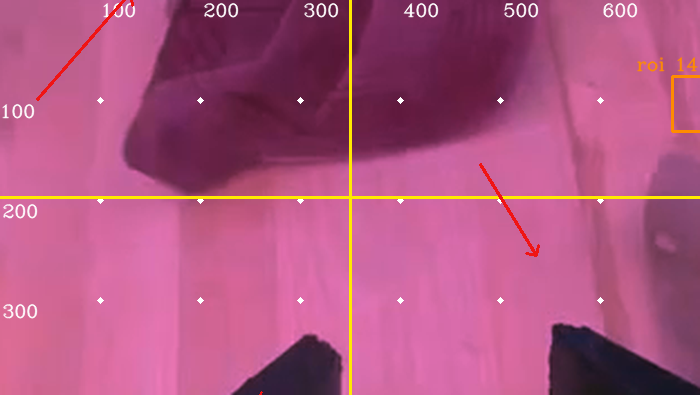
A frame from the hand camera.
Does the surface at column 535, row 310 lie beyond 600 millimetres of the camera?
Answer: no
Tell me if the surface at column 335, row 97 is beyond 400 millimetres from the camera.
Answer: no
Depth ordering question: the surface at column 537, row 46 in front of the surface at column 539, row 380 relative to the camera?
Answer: no
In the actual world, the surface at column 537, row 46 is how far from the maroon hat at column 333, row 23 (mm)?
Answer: 106 millimetres
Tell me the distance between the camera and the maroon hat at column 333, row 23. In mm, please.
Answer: 315 millimetres
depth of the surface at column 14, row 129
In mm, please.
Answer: 391 millimetres
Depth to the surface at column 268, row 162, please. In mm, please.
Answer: 354 millimetres
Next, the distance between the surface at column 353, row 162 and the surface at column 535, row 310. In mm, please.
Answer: 109 millimetres
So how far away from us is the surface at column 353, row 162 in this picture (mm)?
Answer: 348 millimetres
